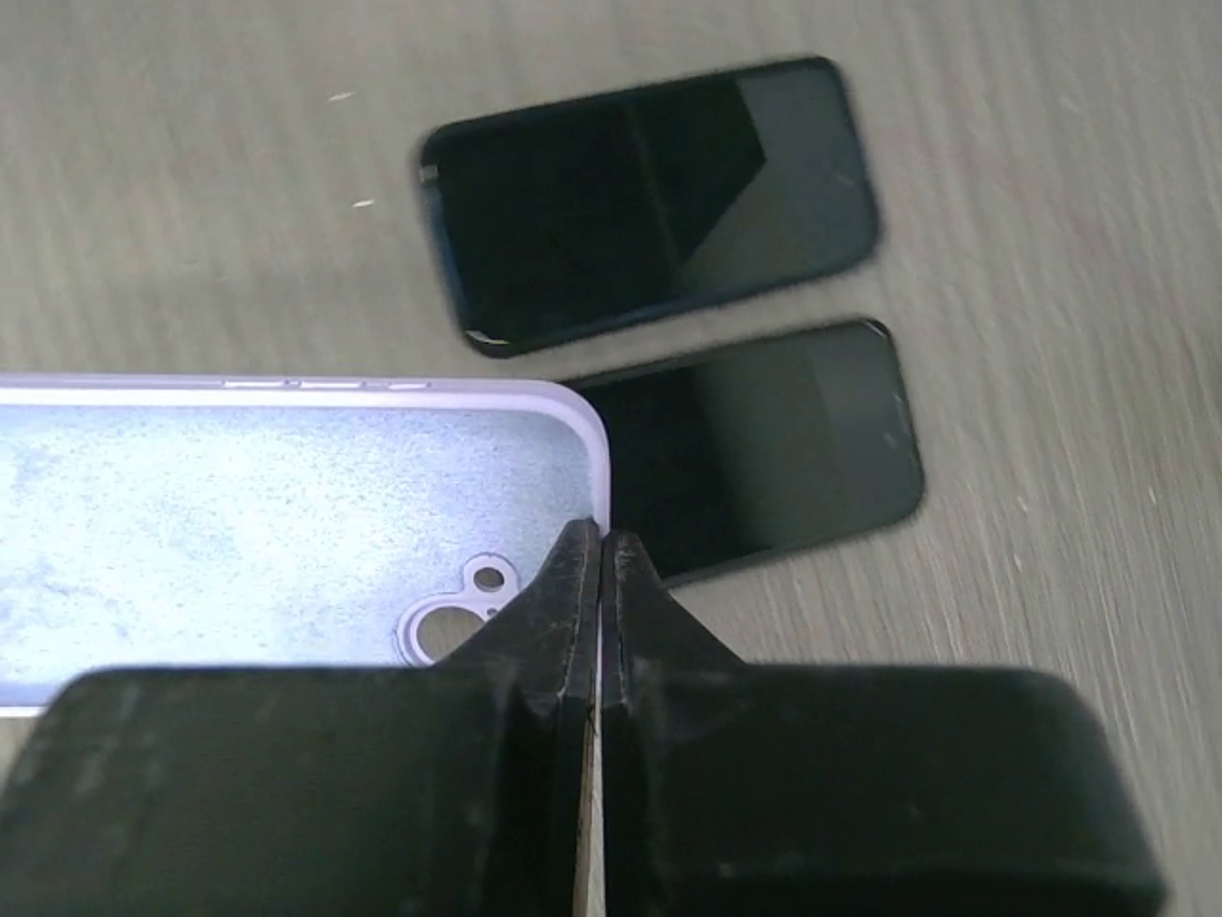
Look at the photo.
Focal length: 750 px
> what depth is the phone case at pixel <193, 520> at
Approx. 16.1 cm
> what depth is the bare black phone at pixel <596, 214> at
Approx. 24.3 cm
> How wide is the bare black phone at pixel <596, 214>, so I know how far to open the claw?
Approx. 7.5 cm
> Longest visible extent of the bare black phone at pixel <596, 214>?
Approx. 14.9 cm
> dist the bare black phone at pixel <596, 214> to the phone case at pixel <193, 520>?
Approx. 15.0 cm
